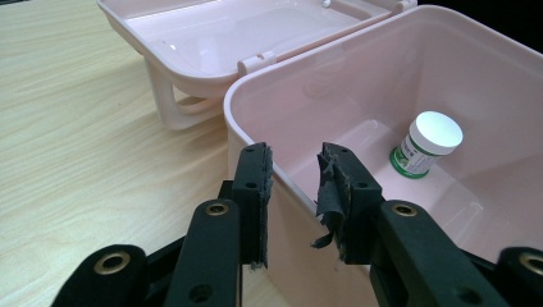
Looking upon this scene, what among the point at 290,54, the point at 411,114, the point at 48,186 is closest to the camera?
the point at 290,54

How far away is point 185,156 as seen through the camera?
0.833ft

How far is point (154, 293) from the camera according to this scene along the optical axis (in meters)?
0.060

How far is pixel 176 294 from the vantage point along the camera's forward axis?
47mm

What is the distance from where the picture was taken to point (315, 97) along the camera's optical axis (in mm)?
197

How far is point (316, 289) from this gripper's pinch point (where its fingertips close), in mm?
56

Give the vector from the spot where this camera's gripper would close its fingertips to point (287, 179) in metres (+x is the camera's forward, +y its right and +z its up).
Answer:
(-0.024, -0.004, -0.001)

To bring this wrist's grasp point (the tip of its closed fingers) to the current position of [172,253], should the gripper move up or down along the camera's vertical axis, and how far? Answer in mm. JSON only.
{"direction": "down", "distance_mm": 17}

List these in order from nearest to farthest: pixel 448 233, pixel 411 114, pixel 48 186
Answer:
pixel 48 186 → pixel 448 233 → pixel 411 114

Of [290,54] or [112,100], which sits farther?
[112,100]

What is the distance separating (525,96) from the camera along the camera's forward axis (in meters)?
0.205

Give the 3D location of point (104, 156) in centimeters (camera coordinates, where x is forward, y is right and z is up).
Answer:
(24.2, -14.7, -0.3)

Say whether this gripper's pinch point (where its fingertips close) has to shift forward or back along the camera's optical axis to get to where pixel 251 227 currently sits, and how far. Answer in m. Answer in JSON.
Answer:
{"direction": "back", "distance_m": 0.038}

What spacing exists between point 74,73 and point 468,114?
1.288 ft

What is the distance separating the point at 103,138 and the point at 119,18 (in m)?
0.117

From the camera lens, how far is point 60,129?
25.3 centimetres

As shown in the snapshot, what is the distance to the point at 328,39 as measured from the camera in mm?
181

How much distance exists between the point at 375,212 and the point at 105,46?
37.3 centimetres

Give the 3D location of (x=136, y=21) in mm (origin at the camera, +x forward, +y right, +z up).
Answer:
(228, -112, 110)

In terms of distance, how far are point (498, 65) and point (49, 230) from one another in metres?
0.356

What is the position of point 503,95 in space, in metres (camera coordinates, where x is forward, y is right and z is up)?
(0.215, 0.181, 0.046)

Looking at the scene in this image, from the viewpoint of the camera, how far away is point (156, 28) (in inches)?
8.93

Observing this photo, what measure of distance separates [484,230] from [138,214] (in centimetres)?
29.9

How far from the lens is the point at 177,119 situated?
23.8cm

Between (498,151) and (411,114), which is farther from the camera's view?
(411,114)

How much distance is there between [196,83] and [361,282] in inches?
4.68

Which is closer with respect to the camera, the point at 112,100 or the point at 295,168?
the point at 295,168
